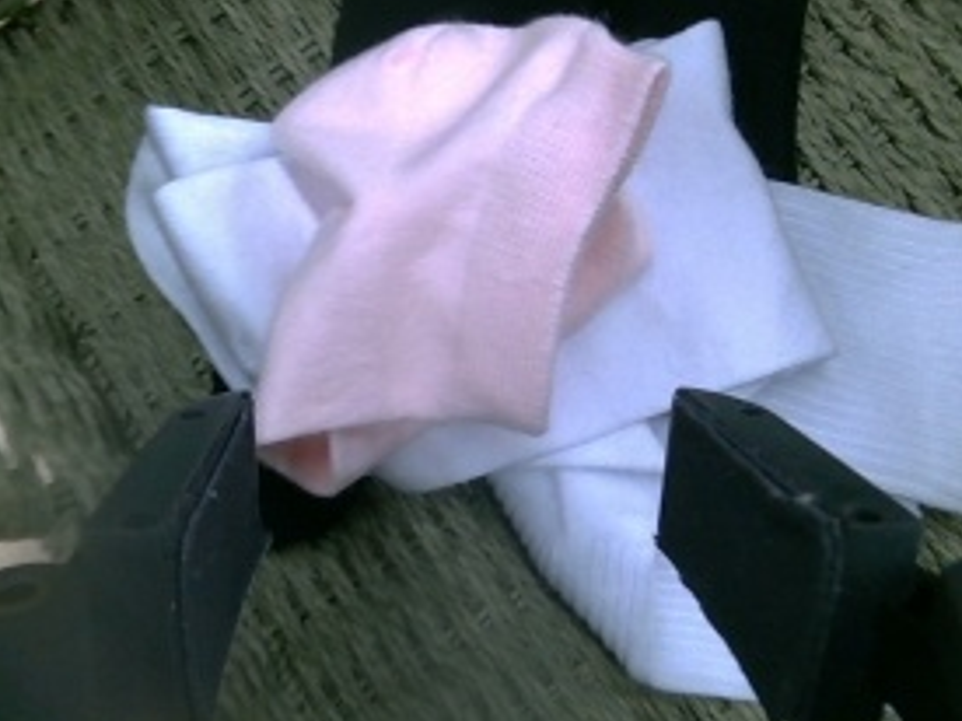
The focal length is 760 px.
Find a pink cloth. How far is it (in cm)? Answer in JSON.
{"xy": [460, 145], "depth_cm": 13.3}
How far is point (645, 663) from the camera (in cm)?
17.7
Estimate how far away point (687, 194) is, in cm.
16.8
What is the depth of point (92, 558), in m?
0.069
